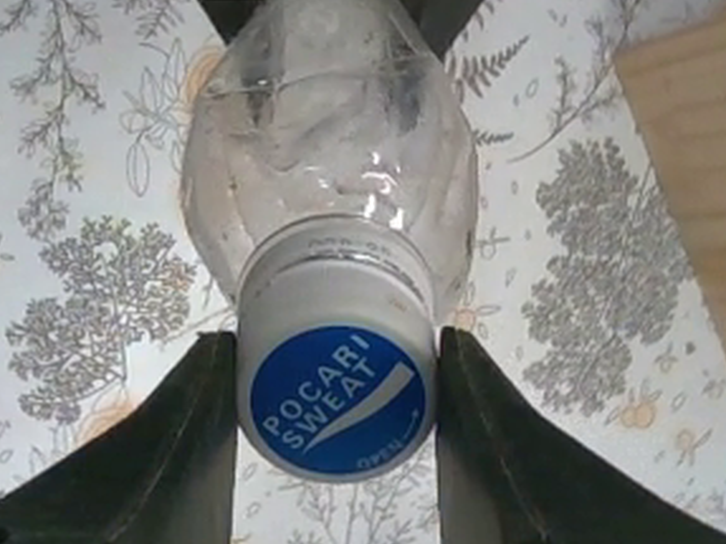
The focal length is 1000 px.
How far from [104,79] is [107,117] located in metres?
0.015

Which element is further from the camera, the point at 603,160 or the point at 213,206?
the point at 603,160

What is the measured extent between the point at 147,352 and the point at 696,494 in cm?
25.5

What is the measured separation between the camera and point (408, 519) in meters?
0.080

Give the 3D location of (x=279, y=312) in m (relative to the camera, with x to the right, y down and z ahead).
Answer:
(-0.012, 0.006, 0.141)

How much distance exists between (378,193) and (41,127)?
0.238 metres

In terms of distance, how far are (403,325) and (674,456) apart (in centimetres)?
34.8

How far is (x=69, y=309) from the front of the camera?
0.381m

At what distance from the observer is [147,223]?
0.388m

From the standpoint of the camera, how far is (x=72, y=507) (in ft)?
0.270

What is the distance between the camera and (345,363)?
0.138 metres

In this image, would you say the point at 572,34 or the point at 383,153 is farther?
the point at 572,34

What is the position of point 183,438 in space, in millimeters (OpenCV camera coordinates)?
(-19, 17, 104)

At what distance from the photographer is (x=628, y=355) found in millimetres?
445

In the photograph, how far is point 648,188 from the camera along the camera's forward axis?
1.461ft

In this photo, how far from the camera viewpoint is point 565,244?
43.5 cm

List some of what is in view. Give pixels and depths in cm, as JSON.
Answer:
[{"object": "blue cap", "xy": [337, 388], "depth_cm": 13.9}]

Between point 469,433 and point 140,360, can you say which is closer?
point 469,433
